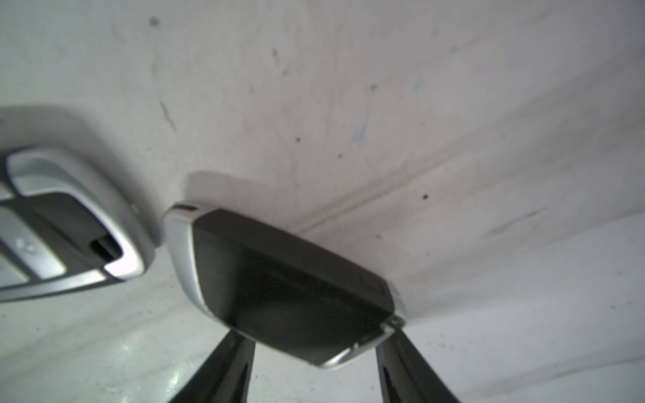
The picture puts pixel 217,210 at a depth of 2.6 inches.
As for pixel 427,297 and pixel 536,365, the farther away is pixel 536,365.
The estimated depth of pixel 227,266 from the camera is 2.6 inches.
